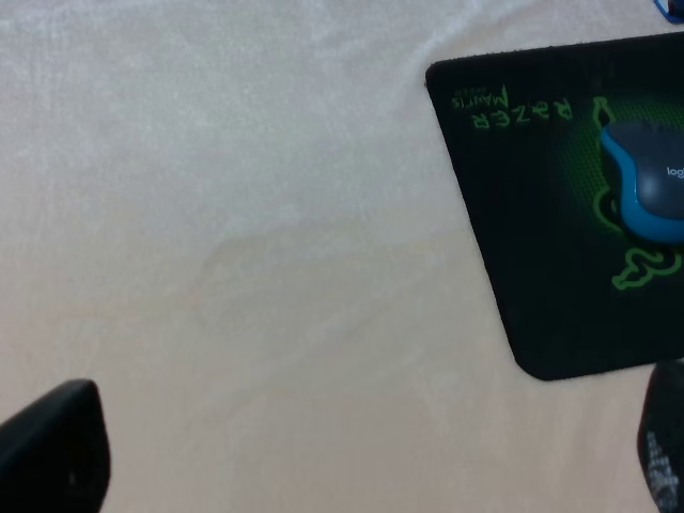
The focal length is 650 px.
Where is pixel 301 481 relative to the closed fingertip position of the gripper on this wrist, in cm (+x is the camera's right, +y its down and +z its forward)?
(-2.7, 8.2, 20.6)

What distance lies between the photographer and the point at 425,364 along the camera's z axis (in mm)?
362

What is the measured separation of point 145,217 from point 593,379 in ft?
1.112

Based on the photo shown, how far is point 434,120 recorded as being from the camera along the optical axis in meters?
0.451

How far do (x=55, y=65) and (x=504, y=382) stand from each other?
0.376 m

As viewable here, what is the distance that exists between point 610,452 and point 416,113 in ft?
1.217

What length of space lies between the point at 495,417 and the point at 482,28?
0.301 metres

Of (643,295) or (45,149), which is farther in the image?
(45,149)

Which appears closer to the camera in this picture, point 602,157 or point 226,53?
point 602,157

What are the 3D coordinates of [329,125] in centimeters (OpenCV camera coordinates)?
(-1.3, -9.3, 44.7)

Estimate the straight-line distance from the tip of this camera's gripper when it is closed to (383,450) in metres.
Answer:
0.226

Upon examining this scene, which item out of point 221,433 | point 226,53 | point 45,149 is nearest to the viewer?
point 221,433

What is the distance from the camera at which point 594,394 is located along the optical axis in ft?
0.370

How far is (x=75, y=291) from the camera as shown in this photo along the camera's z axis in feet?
1.241

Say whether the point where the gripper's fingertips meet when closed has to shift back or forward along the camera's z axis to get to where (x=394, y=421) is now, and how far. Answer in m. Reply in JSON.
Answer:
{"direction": "forward", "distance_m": 0.222}

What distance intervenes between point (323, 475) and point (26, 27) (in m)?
0.394

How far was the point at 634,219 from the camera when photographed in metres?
0.390

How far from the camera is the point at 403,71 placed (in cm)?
47.4

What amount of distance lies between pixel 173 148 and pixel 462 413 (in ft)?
0.824

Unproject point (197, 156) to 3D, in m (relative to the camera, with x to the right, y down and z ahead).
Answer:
(-0.100, -0.069, 0.430)

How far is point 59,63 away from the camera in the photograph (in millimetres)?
468

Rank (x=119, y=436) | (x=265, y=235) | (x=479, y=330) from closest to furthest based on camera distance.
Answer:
(x=119, y=436)
(x=479, y=330)
(x=265, y=235)

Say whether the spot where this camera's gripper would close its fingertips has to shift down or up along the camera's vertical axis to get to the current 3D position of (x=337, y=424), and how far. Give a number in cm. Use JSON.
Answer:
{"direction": "down", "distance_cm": 5.7}

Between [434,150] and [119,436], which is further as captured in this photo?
[434,150]

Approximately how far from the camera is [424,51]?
48.4 centimetres

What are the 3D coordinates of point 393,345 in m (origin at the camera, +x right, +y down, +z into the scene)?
(0.026, 0.048, 0.367)

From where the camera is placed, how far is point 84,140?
1.423 feet
